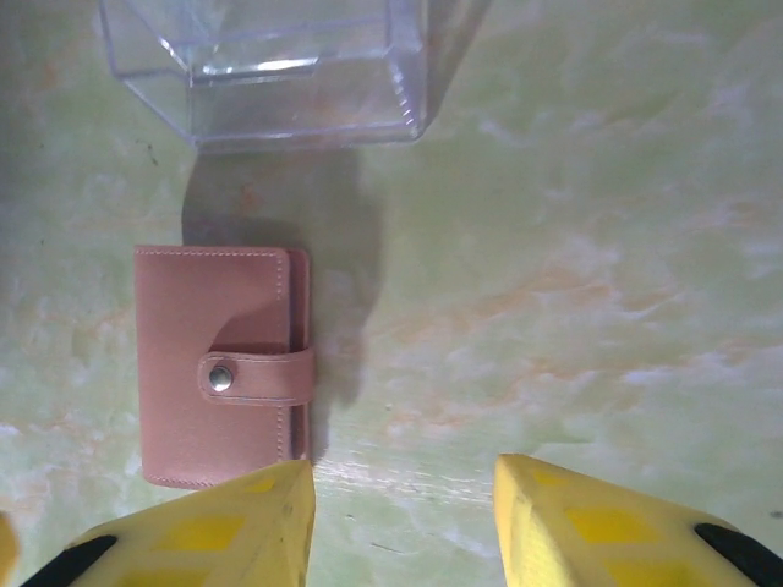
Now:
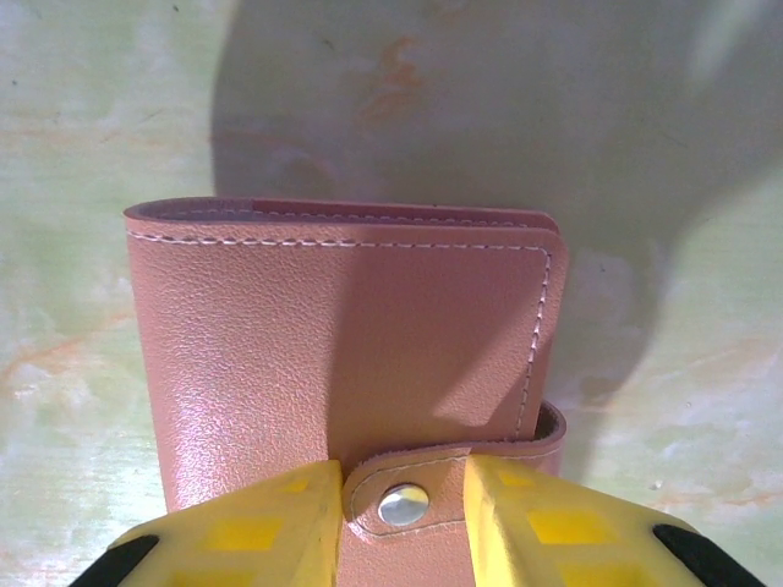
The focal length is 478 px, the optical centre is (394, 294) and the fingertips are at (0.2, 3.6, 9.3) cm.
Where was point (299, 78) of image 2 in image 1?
[212, 199]
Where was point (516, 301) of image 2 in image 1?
[267, 278]
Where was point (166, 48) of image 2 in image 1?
[168, 190]
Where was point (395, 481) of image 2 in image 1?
[216, 365]
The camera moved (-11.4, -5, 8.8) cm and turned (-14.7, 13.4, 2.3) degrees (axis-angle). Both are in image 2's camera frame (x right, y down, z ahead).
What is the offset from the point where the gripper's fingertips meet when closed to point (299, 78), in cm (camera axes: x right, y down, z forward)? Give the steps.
Match in image 1: (212, 199)
Lens distortion: small
Without the rotation = (212, 199) rotated by (14.7, -13.4, -2.3) degrees = (34, 49)
Disparity in x = 34 - 299 = -265 px
Pixels from centre = 34 - 394 = -360 px
Depth = (focal length * move right - pixels from centre * move ahead) / disparity = (478 * (-11.4) - (-360) * 8.8) / (-265) = (-5449.2 - (-3168)) / (-265) = -2281.2 / (-265) = 8.6 cm
Right of the camera = (x - centre x) * depth / focal length = (299 - 394) * 8.6 / 478 = -1.7 cm
Down from the camera = (y - centre y) * depth / focal length = (78 - 294) * 8.6 / 478 = -3.9 cm
From the fingertips = (right, down, depth) - fingertips = (-1.7, -3.9, 8.6) - (0.2, 3.6, 9.3) = (-1.9, -7.5, -0.7) cm
Would the fingertips close on that exact spot? no
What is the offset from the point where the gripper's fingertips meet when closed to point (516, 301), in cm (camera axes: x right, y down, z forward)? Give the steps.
Match in image 1: (267, 278)
Lens distortion: small
Without the rotation = (267, 278) rotated by (14.7, -13.4, -2.3) degrees = (124, 151)
Disparity in x = 124 - 516 = -392 px
Pixels from centre = 124 - 394 = -270 px
Depth = (focal length * move right - pixels from centre * move ahead) / disparity = (478 * (-11.4) - (-270) * 8.8) / (-392) = (-5449.2 - (-2376)) / (-392) = -3073.2 / (-392) = 7.8 cm
Right of the camera = (x - centre x) * depth / focal length = (516 - 394) * 7.8 / 478 = 2.0 cm
Down from the camera = (y - centre y) * depth / focal length = (301 - 294) * 7.8 / 478 = 0.1 cm
From the fingertips = (right, down, depth) - fingertips = (2.0, 0.1, 7.8) - (0.2, 3.6, 9.3) = (1.8, -3.5, -1.5) cm
Would the fingertips close on that exact spot? no
